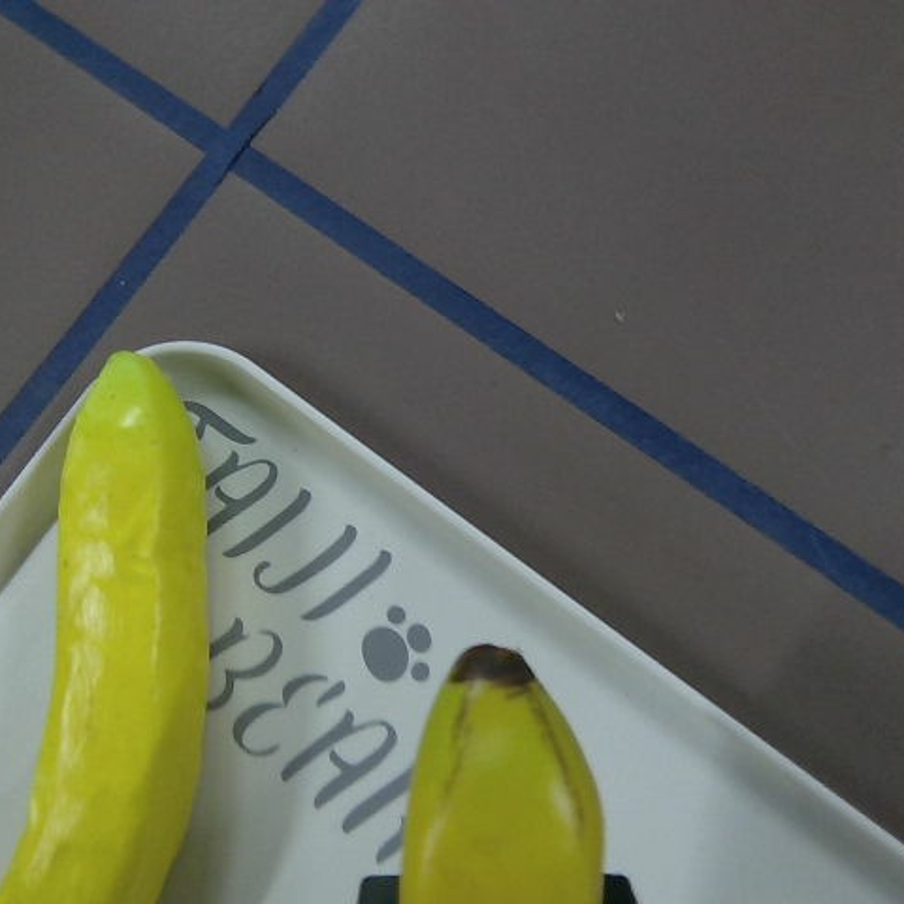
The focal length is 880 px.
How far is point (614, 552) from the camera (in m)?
0.24
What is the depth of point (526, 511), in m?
0.24
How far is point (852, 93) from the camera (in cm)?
25.4
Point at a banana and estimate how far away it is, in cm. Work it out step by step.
Location: (505, 820)
Edge pixels: (413, 774), (590, 774)
Size in the image = 590 - 413 = 177 px
Physical size ≈ 2.9 cm
Depth = focal length × physical size / size in the image = 880 × 2.9 / 177 = 14.4 cm
